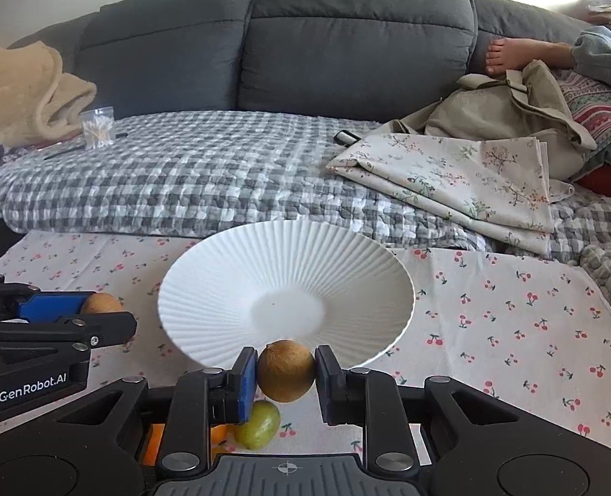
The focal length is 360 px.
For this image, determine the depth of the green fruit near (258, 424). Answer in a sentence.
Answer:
The green fruit near (258, 424) is at a depth of 8.3 in.
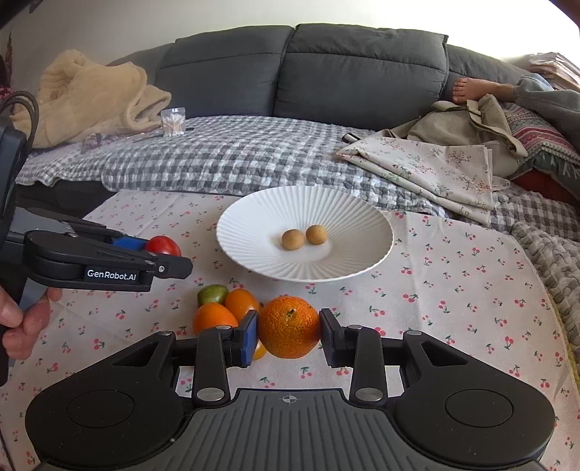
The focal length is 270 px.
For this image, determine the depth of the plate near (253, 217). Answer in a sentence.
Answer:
The plate near (253, 217) is at a depth of 14.4 in.
